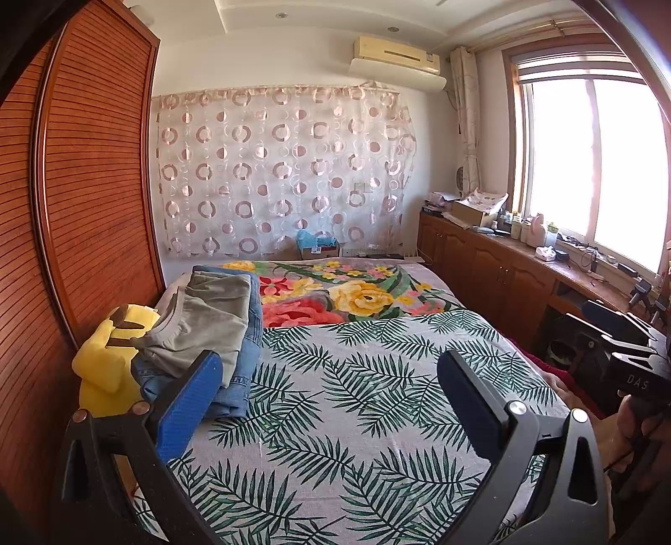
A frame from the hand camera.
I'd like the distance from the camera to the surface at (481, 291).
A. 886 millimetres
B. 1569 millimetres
B
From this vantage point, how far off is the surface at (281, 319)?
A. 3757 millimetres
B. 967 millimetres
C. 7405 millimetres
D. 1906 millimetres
B
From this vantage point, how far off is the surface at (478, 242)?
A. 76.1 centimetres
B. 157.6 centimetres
B
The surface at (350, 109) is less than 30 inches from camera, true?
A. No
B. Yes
A
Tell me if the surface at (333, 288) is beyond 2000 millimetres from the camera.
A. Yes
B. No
B
